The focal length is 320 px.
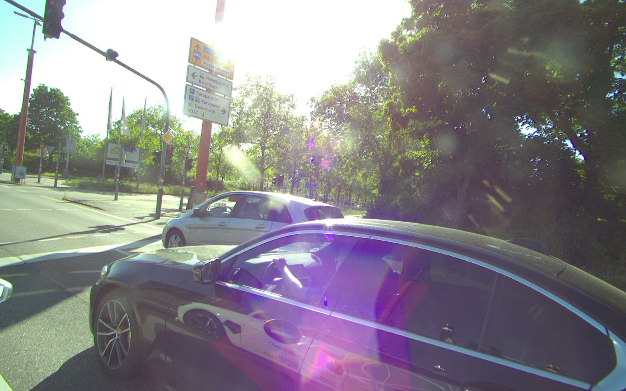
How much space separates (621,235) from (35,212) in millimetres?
19786

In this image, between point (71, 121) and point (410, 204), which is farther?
point (71, 121)

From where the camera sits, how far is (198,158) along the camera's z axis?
5560 centimetres

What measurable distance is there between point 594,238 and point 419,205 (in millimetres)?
6482

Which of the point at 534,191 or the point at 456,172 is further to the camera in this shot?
the point at 534,191

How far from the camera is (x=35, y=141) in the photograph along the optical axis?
5040 cm

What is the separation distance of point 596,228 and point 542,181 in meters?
3.78

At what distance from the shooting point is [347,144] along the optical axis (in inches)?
1359

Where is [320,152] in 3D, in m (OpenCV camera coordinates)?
(0.57, -4.88, 31.62)

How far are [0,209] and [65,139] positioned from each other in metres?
53.8

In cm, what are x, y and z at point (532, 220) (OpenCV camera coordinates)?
(836, 60, 1233)

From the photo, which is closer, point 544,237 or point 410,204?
point 544,237

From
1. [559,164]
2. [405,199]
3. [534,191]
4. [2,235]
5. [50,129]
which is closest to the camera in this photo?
[2,235]

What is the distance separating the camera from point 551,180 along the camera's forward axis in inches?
578

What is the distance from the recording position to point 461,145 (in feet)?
38.6

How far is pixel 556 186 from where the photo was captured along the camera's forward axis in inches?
531

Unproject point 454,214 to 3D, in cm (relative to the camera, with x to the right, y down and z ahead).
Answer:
(624, 45, 1434)

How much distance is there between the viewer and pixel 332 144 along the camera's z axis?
98.2ft

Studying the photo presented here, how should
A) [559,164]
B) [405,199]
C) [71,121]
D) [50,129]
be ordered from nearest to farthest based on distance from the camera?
[559,164] < [405,199] < [50,129] < [71,121]

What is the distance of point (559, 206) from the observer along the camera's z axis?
1299 centimetres

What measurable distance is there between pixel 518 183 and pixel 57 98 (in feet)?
222

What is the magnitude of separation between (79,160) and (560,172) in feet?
236

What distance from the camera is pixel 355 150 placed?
96.8 ft
